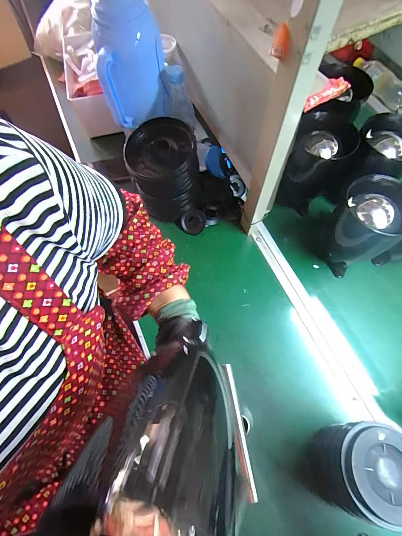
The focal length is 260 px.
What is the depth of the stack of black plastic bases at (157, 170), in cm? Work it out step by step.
Endpoints: (161, 117), (161, 221)
Physical span ~ 23.6 cm
Span in the image = 221 - 117 = 104 px
Distance = focal length * physical span / span in the image = 260 * 23.6 / 104 = 59.0 cm
